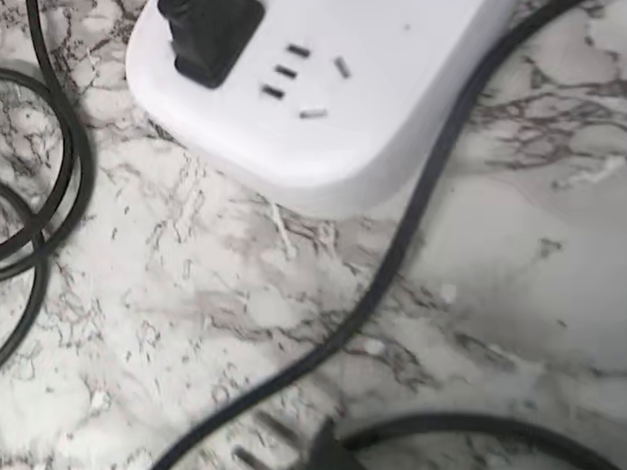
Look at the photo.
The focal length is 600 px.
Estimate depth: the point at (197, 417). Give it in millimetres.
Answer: 186 millimetres
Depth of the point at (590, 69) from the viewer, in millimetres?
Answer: 186 millimetres
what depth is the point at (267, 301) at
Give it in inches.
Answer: 7.5 inches
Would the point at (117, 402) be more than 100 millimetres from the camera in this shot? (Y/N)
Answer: Y
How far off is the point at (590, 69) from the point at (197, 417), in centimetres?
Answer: 14.3 centimetres
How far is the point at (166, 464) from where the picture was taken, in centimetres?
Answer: 16.9 centimetres
